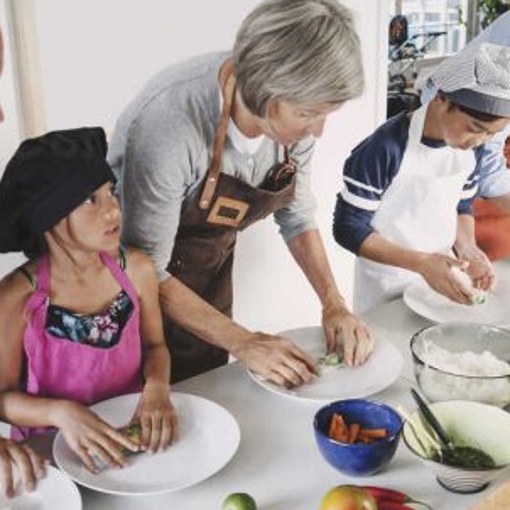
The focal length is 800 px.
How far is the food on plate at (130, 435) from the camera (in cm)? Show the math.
Edges: (93, 472), (142, 449)
Actual size ≈ 9.3 cm
Apparent size = √((142 − 93)² + (472 − 449)²) = 54 px
Depth = focal length × actual size / apparent size = 800 × 9.3 / 54 = 137.8 cm
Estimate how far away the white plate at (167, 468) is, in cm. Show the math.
Edges: (52, 449), (240, 440)
Actual size ≈ 32.3 cm
Apparent size = √((240 − 52)² + (449 − 440)²) = 188 px
Depth = focal length × actual size / apparent size = 800 × 32.3 / 188 = 137.4 cm
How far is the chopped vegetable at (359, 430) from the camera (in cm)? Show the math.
Edges: (329, 419), (387, 437)
Actual size ≈ 10.3 cm
Apparent size = √((387 − 329)² + (437 − 419)²) = 61 px
Depth = focal length × actual size / apparent size = 800 × 10.3 / 61 = 135.1 cm
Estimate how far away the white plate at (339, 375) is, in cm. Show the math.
Edges: (247, 372), (387, 388)
Actual size ≈ 28.7 cm
Apparent size = √((387 − 247)² + (388 − 372)²) = 141 px
Depth = focal length × actual size / apparent size = 800 × 28.7 / 141 = 162.8 cm
